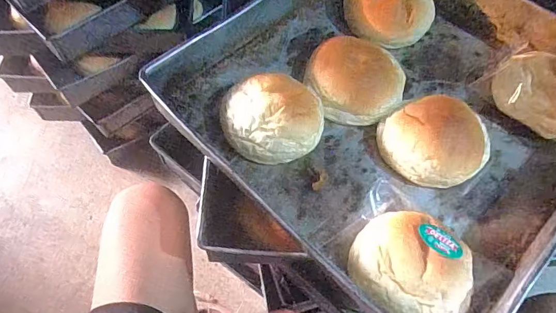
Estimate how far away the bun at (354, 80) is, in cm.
47.5
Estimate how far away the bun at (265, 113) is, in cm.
44.3
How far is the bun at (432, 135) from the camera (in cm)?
43.5
